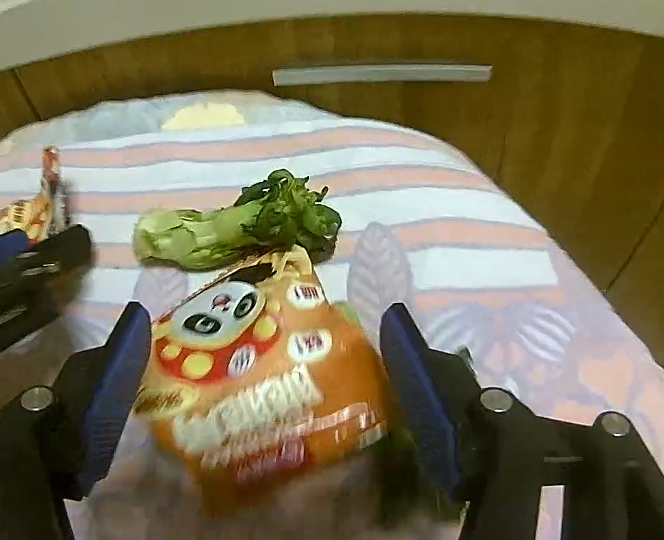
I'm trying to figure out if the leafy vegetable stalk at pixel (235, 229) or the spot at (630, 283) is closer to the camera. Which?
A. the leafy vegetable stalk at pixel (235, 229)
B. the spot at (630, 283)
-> A
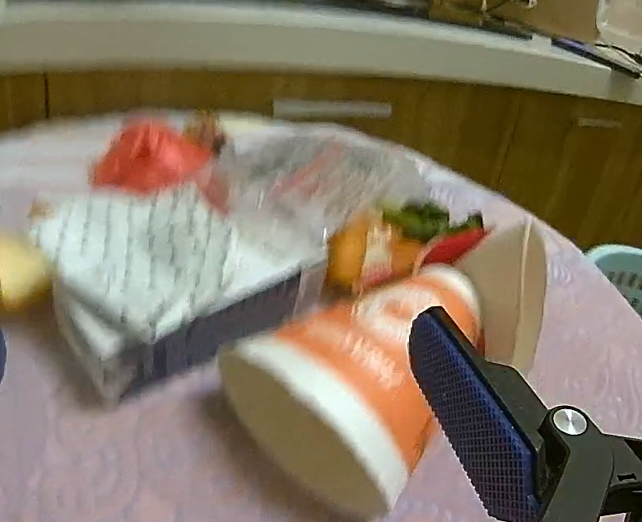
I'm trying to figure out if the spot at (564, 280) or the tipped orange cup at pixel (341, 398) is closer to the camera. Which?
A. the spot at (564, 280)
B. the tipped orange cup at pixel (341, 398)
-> B
